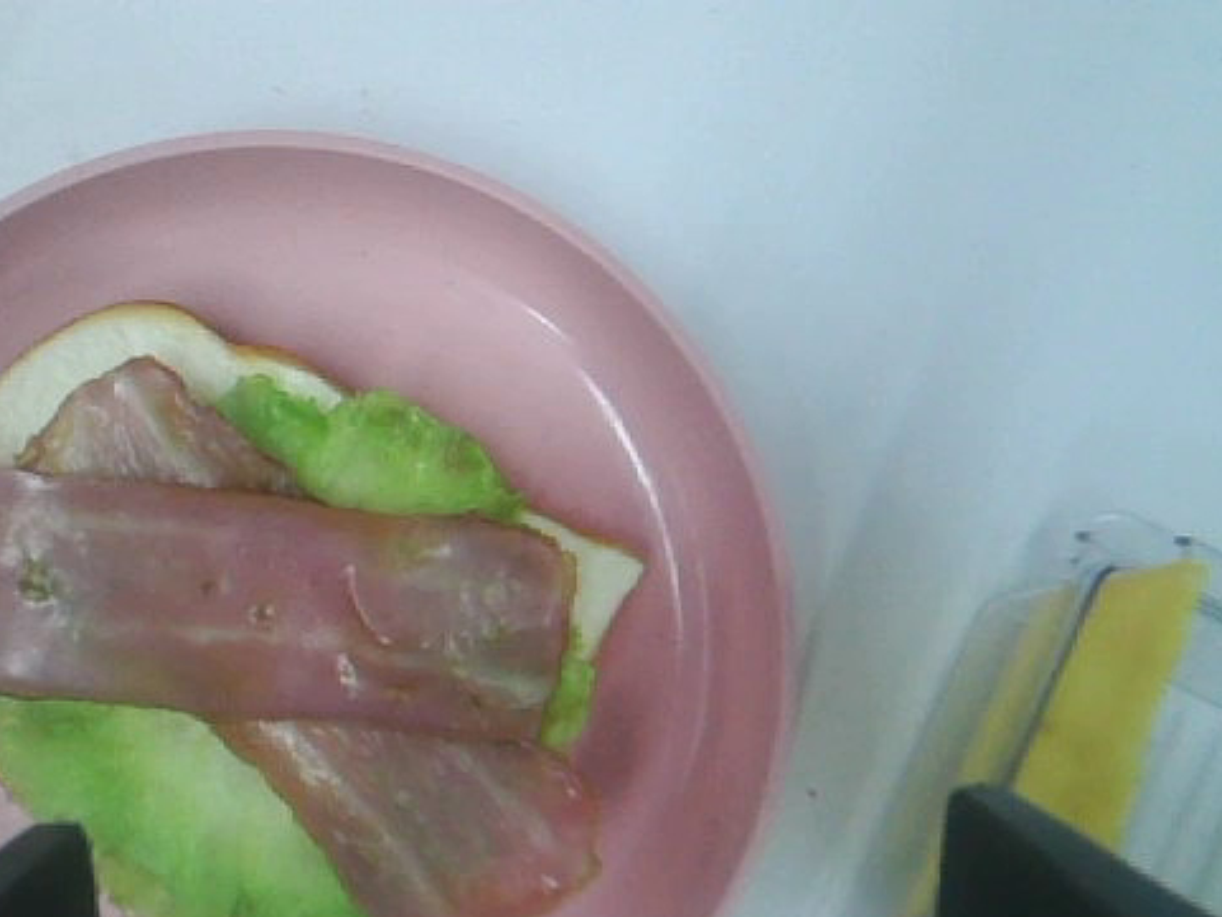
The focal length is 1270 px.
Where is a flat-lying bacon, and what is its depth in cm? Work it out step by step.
Position in the image: (153, 595)
Edge pixels: (219, 718), (244, 494)
Span in pixels = √((244 - 219)² + (718 - 494)²) = 225 px
Actual span ≈ 4.3 cm
Distance = focal length · actual span / span in pixels = 1270 · 4.3 / 225 = 24.3 cm
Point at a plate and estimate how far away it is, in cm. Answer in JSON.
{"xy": [389, 265], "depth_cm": 27.1}
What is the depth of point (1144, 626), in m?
0.23
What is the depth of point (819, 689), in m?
0.29
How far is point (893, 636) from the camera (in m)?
0.30
